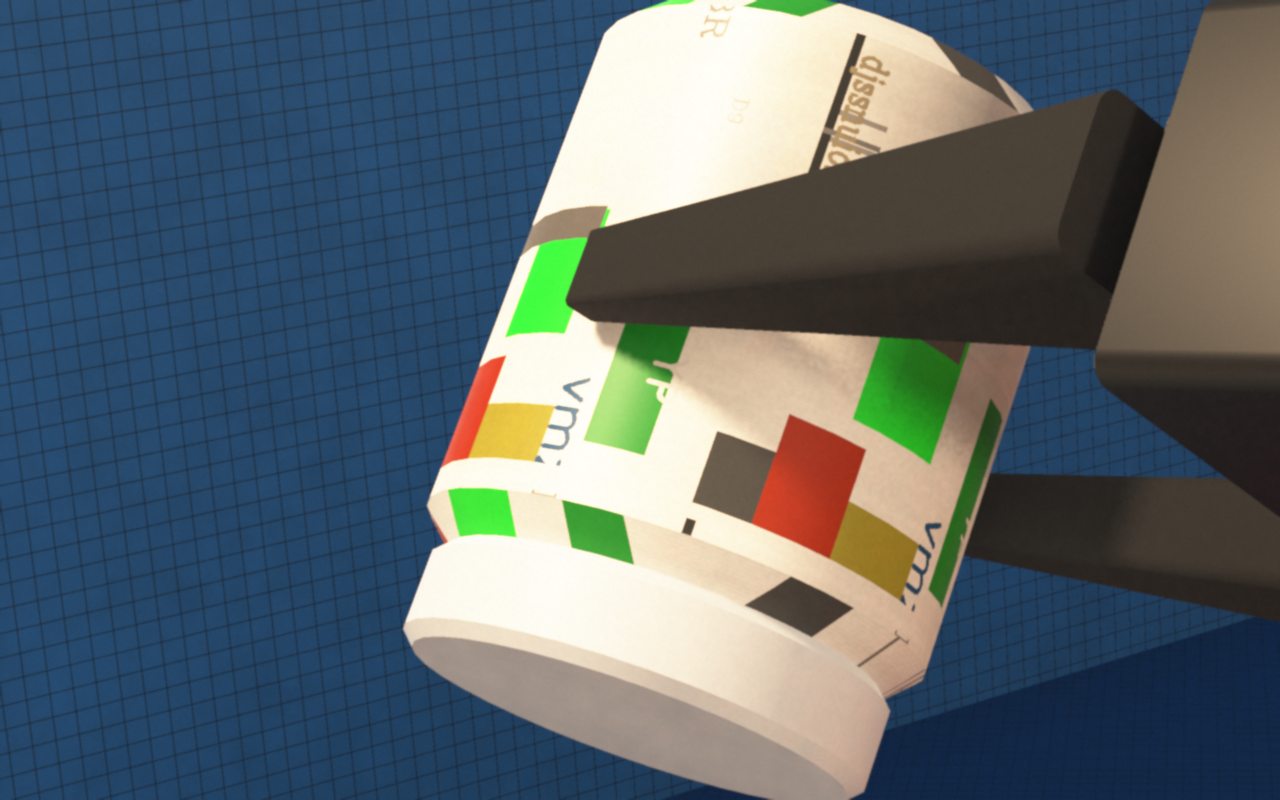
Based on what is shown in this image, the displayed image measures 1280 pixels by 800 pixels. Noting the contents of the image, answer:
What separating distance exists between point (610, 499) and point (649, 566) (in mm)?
10

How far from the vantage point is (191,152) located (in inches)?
99.95

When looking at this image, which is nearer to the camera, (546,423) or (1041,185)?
(1041,185)

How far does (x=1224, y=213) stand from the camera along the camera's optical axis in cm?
29.1

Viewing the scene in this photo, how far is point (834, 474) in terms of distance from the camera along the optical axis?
0.389 metres

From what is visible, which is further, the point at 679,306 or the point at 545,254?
the point at 545,254

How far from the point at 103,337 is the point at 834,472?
2.193m

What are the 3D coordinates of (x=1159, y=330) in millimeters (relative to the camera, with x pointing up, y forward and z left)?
(7, 290, -52)

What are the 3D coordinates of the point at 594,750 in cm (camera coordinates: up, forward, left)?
(-34.5, 287.3, 4.5)

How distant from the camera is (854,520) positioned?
389mm

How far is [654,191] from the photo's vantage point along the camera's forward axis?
0.401 metres

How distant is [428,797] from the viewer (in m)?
2.781

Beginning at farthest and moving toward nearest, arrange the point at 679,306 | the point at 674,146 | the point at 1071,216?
the point at 674,146 > the point at 679,306 > the point at 1071,216

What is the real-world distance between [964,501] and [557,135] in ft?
7.679

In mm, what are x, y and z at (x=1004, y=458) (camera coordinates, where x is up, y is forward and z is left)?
(-62, 3088, -386)

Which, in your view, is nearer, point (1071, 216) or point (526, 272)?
point (1071, 216)

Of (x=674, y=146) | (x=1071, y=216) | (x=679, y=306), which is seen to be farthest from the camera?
(x=674, y=146)

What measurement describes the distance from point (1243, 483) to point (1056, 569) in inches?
4.76

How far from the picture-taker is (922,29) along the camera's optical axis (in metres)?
2.934

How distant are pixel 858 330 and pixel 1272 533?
0.079 m

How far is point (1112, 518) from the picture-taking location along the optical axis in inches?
16.47

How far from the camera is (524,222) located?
107.40 inches

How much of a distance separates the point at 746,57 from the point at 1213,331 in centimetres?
13.1
